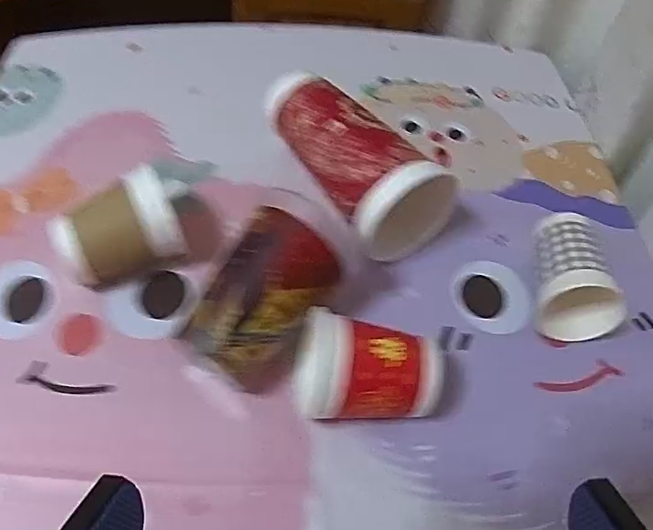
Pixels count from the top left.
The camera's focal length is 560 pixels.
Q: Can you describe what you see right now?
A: I see five cups lying on their sides on a surface printed with pink and purple cartoon faces, with the dark tips of my gripper at the bottom edge.
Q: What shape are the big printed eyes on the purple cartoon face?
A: The printed eye I can see clearly is round.
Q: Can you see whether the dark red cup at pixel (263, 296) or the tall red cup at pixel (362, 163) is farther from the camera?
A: the tall red cup
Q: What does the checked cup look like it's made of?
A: It looks like it's made of paper.
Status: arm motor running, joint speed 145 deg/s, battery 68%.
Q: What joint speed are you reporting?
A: My joint speed is 145 deg/s.
